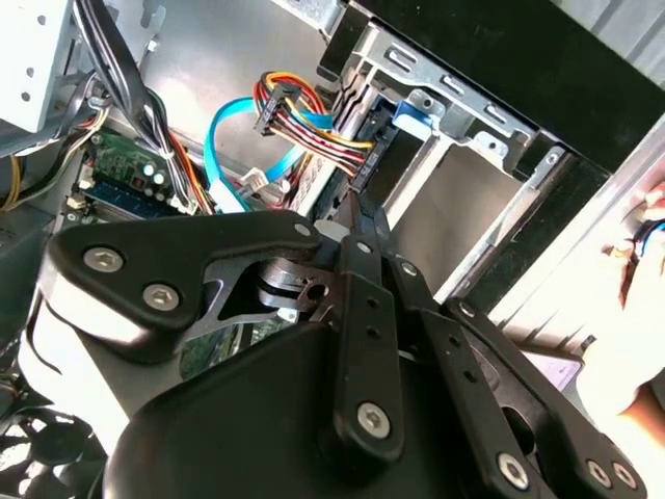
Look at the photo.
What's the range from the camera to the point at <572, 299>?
Maybe 0.419 m.
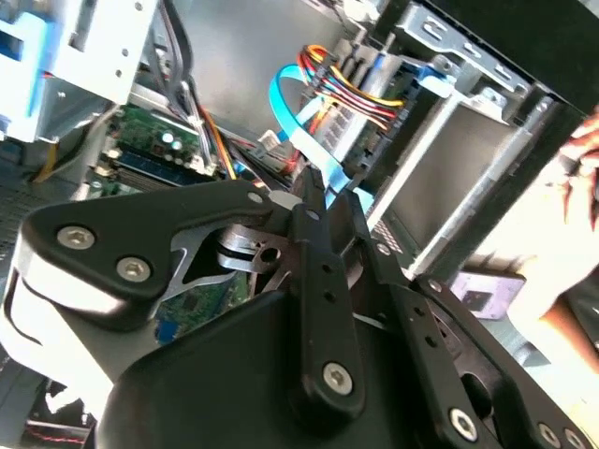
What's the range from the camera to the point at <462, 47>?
Maybe 0.176 m.
